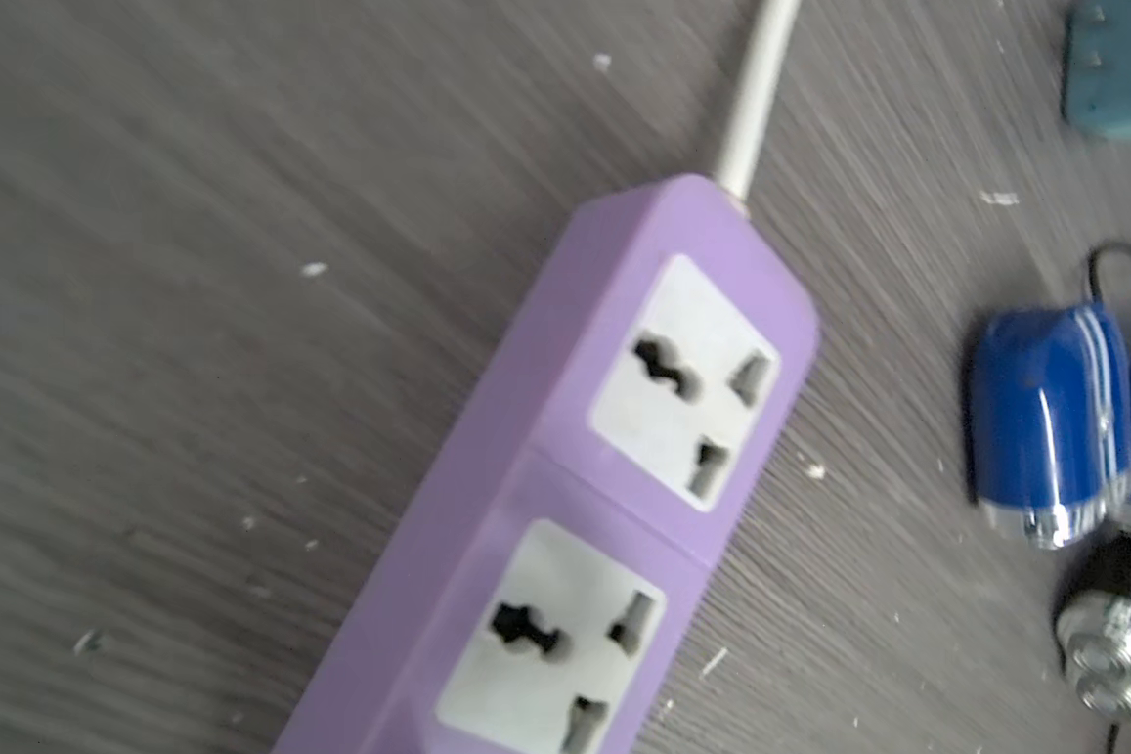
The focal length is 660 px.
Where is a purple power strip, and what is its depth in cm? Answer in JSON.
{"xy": [526, 519], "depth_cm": 10.2}
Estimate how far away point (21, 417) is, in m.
0.09
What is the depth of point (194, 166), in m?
0.10
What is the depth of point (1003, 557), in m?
0.24
